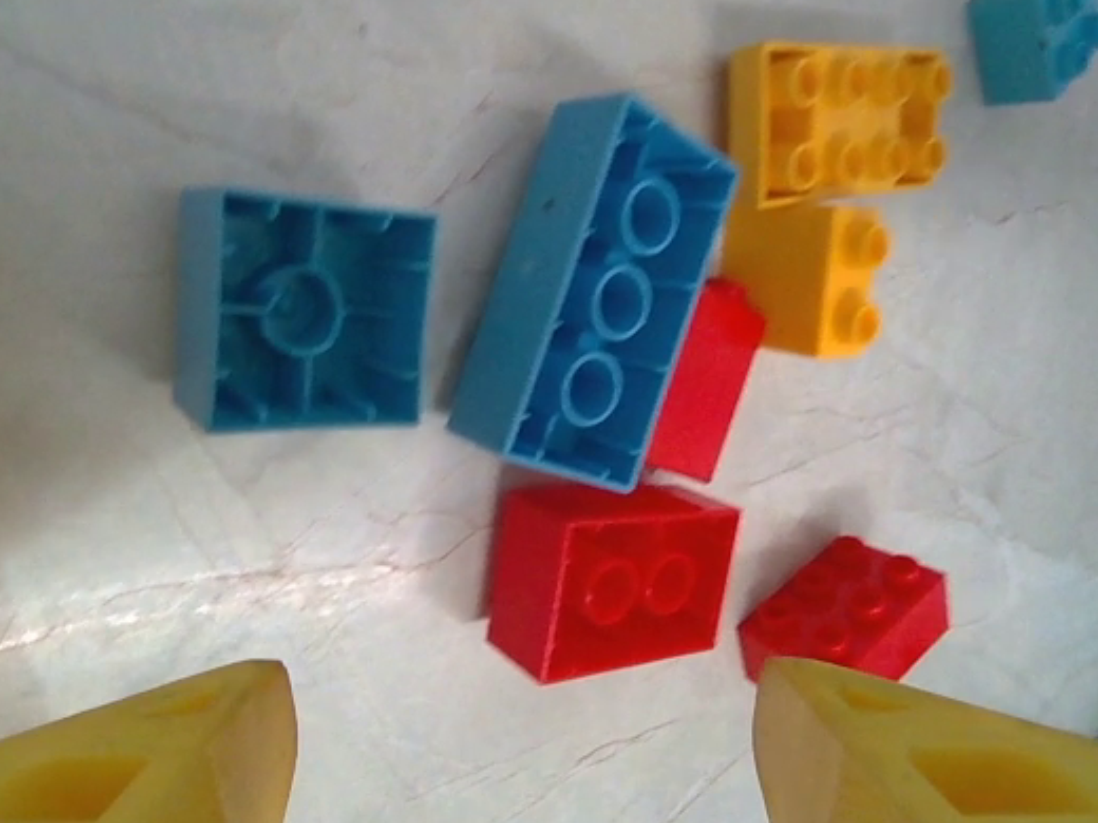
[request] A robot reported the blue lego at (562, 387) as the less distant object compared with the blue brick at (1037, 20). Was that report accurate?
(a) no
(b) yes
[reply] b
[request] Which of the blue brick at (1037, 20) or the blue lego at (562, 387) leaves more empty space between itself and the top of the image?
(a) the blue brick
(b) the blue lego
[reply] b
[request] If a pointer landed on the blue brick at (1037, 20) when it was meant for the blue lego at (562, 387), which direction would correct it, left or right?
(a) right
(b) left
[reply] b
[request] Sweeping a ruler's edge bottom-to-top across the picture, which object does it meet first, the blue lego at (562, 387) or the red lego at (609, 579)?
(a) the red lego
(b) the blue lego
[reply] a
[request] Moving leftward in the image from the red lego at (609, 579), is the gripper heading toward or away from the blue brick at (1037, 20)?
(a) toward
(b) away from
[reply] b
[request] A graduated filter darkens the photo progressively toward its top edge. Which of the red lego at (609, 579) or the blue brick at (1037, 20) gets darkened more?
(a) the red lego
(b) the blue brick
[reply] b
